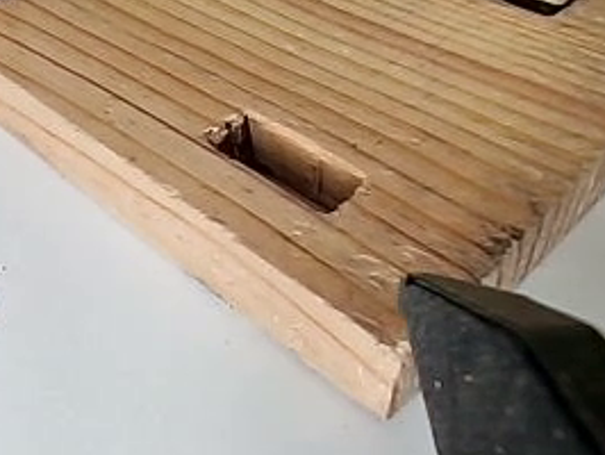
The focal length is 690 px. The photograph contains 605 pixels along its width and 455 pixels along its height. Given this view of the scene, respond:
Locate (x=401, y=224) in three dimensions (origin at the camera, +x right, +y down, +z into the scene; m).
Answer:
(0.020, -0.001, 0.151)

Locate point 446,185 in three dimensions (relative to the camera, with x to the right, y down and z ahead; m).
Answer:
(0.030, -0.009, 0.158)

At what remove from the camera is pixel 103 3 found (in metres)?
0.21

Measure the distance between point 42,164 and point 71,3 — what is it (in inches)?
2.11

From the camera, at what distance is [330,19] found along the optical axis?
0.655ft

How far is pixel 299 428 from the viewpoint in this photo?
0.14m

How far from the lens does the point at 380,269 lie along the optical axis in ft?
0.47

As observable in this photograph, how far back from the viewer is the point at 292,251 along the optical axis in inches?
5.72

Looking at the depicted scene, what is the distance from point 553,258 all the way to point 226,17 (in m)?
0.11

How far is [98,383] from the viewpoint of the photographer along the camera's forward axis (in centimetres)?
14.8

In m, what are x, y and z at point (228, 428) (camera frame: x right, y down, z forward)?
(-0.015, 0.042, 0.143)

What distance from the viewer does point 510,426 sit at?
74 millimetres

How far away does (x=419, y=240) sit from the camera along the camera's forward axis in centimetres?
14.8

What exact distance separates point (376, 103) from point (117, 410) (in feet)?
0.32

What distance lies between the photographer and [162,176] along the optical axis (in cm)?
15.9

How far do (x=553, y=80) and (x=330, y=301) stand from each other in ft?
0.28

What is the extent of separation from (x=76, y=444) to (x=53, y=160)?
86 millimetres

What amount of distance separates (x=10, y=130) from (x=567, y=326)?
17.5 cm
